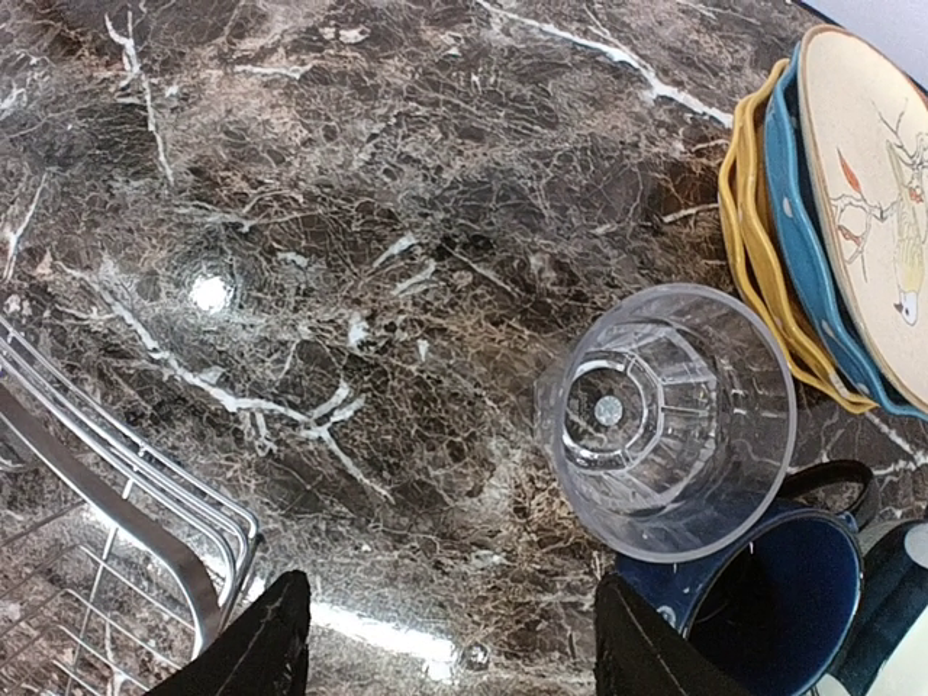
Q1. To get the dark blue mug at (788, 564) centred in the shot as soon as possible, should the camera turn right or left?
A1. Right

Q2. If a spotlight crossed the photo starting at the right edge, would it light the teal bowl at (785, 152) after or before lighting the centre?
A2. Before

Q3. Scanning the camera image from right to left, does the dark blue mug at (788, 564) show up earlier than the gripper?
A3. Yes

